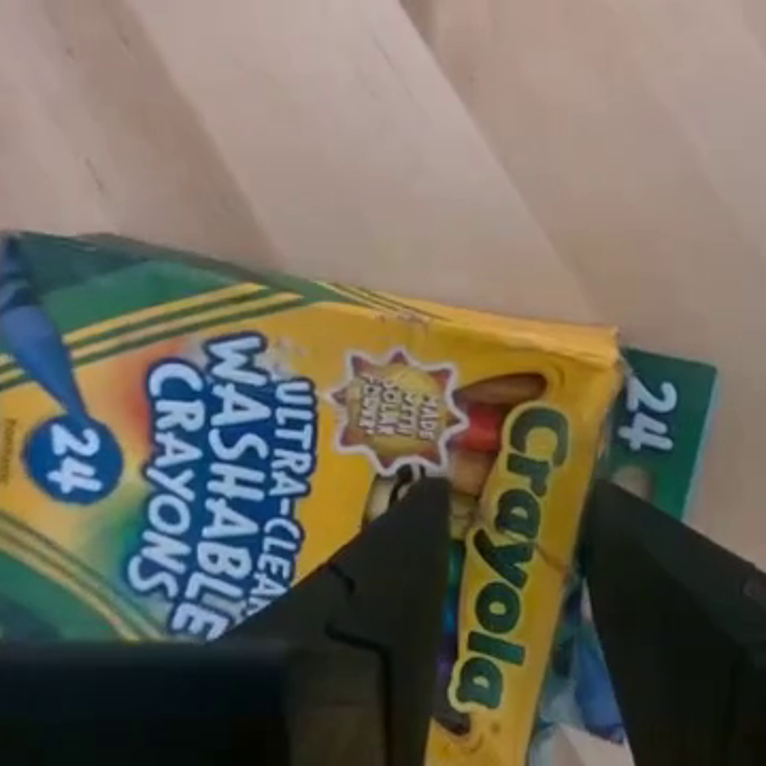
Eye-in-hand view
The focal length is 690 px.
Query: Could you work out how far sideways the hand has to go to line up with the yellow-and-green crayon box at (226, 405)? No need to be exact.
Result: 5 cm left
